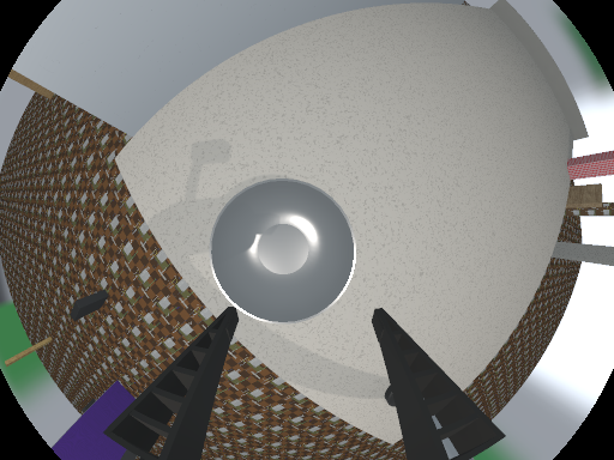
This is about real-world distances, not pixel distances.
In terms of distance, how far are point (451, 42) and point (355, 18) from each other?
1.010 feet

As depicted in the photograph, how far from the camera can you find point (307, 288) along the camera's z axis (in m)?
0.289

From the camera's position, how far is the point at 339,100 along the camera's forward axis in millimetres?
300

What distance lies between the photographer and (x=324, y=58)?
29.4 cm

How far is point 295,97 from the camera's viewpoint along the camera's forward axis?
11.55 inches

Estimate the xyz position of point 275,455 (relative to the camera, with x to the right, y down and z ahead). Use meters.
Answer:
(-0.285, 2.025, 1.069)

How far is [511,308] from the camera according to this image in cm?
35.8

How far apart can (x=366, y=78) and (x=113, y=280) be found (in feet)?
5.367

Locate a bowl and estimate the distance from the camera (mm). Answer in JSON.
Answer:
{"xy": [282, 250], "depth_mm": 296}

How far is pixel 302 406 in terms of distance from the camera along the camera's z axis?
106.4 cm

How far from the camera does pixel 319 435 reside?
1089 mm

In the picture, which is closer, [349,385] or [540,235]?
[349,385]

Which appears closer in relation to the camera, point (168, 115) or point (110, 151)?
point (168, 115)

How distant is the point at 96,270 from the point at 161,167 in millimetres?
1432

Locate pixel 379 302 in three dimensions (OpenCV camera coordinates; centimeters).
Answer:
(11.9, 11.9, 31.6)

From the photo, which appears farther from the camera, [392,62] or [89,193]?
[89,193]

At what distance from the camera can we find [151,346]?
0.965 metres

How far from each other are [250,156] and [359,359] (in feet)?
1.269
